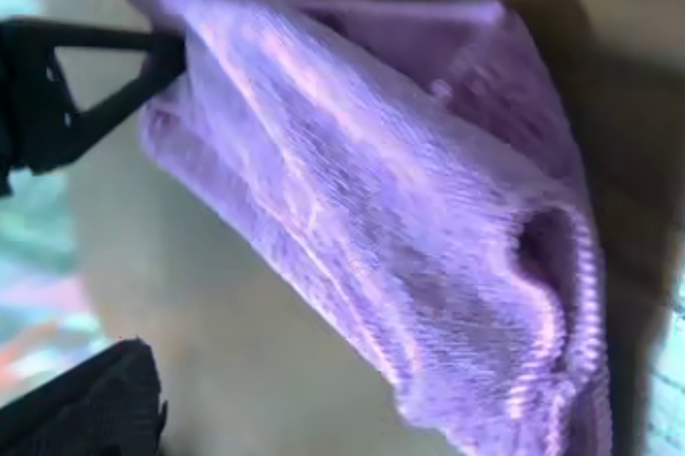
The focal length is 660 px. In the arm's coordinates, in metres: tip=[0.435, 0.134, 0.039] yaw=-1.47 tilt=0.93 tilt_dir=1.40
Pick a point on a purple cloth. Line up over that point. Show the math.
Purple cloth: at (357, 124)
Spot straight below the gripper: (605, 318)
Gap right in the image ≈ -0.064 m
Gap up in the image ≈ 0.027 m
Image right, in the arm's axes = (cos(yaw), sin(yaw)) = (cos(-1.47), sin(-1.47)) = (0.101, -0.995)
Image up, in the arm's axes = (-sin(yaw), cos(yaw)) = (0.995, 0.101)
Move = gap right × image right + gap up × image up = -0.064 × (0.101, -0.995) + 0.027 × (0.995, 0.101) = (0.020, 0.066) m
Goal = tip + move = (0.435, 0.134) + (0.020, 0.066) = (0.455, 0.200) m
Length of the move = √(0.020² + 0.066²) = 0.069 m
Already lined up (within 0.02 m)? 0.069 ≥ 0.02, so no
